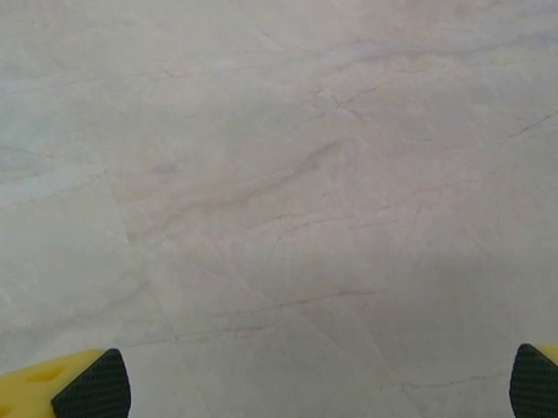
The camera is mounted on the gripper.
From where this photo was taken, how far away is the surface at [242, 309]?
About 6.9 inches.
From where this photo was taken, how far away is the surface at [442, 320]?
About 6.5 inches.
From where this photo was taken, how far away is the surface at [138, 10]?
About 10.9 inches.
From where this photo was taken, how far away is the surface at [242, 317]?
About 6.8 inches.
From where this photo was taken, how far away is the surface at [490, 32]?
About 9.6 inches.
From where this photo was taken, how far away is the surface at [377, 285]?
About 6.9 inches.
